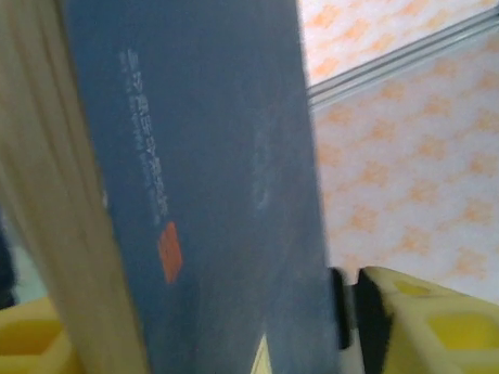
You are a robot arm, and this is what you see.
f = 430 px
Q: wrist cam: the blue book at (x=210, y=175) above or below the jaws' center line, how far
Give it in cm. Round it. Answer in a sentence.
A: Go 3cm up.
